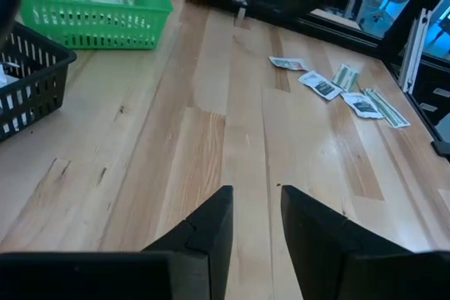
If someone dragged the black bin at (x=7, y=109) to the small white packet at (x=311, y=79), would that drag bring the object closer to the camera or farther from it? Farther
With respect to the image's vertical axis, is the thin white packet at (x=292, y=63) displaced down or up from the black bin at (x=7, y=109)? Up
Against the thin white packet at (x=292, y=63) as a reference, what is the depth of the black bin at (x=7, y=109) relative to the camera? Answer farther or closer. Closer
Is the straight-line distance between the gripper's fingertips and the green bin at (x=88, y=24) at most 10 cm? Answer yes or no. No
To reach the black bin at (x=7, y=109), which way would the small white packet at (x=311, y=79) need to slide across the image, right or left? Left
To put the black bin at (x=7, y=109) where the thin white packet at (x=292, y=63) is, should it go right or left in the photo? Right
